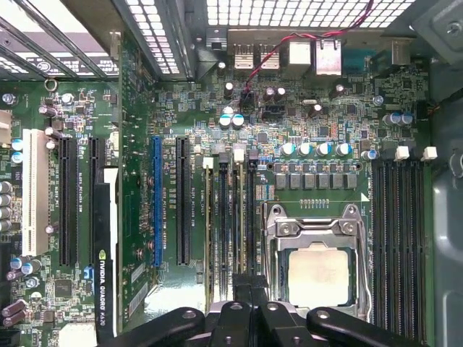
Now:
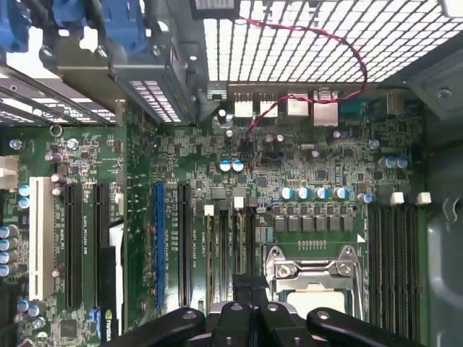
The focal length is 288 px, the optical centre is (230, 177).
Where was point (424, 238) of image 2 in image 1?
[429, 196]
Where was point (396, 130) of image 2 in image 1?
[401, 87]
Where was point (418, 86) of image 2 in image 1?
[425, 26]
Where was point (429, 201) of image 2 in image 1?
[435, 155]
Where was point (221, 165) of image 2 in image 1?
[221, 120]
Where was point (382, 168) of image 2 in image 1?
[386, 125]
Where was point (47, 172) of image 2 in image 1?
[41, 127]
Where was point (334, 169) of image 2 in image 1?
[337, 126]
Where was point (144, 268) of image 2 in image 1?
[140, 216]
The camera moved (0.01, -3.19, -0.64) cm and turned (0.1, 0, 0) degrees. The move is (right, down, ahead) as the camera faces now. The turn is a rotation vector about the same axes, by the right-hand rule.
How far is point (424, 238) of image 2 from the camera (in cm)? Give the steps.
Match in image 1: (429, 196)
Lens distortion: small
Corrected for the turn = (429, 196) rotated by (-0.1, 0, 0) degrees = (429, 197)
Disparity in y = 197 - 238 = -41 px
Pixels from centre = 197 - 177 = 20 px
Depth = (focal length * move down - pixels from centre * move ahead) / disparity = (288 * (-3.19) - 20 * (-0.64)) / (-41) = (-918.72 - (-12.8)) / (-41) = -905.92 / (-41) = 22.1 cm
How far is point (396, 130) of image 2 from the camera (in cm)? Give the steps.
Match in image 1: (401, 87)
Lens distortion: small
Corrected for the turn = (401, 87) rotated by (-0.1, 0, 0) degrees = (401, 88)
Disparity in y = 88 - 130 = -42 px
Pixels from centre = 88 - 177 = -89 px
Depth = (focal length * move down - pixels from centre * move ahead) / disparity = (288 * (-3.19) - (-89) * (-0.64)) / (-42) = (-918.72 - 56.96) / (-42) = -975.68 / (-42) = 23.2 cm
